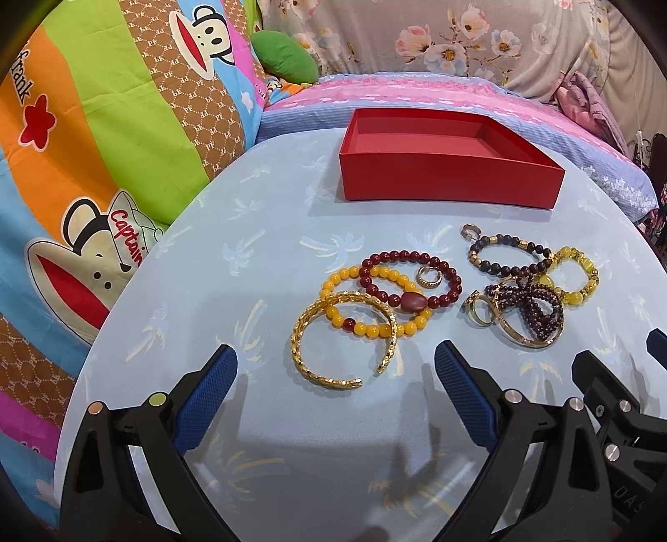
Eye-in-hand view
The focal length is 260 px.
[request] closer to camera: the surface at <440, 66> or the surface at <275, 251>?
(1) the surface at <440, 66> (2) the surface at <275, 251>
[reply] (2)
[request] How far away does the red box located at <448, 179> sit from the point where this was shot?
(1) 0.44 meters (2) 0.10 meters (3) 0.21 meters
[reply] (3)
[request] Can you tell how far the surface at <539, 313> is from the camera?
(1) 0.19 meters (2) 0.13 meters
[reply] (2)
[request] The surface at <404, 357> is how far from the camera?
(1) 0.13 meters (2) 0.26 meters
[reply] (1)
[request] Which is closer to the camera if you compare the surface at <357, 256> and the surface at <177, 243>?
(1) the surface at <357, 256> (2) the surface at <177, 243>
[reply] (1)
